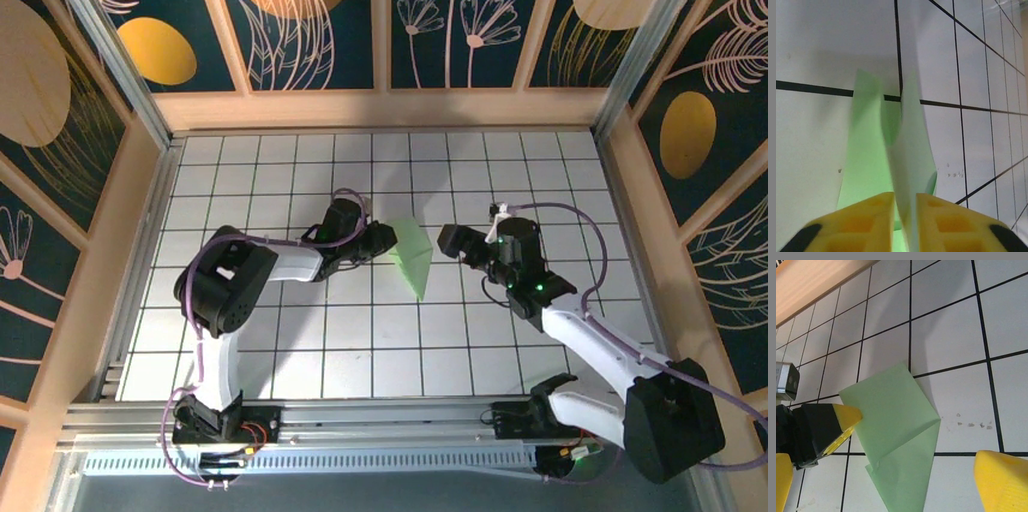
[INFO] sideways offset of the paper at (x=906, y=426) from fingertips: 4 centimetres to the right.
[INFO] TCP to the paper at (x=906, y=426) along tool axis: 15 centimetres.
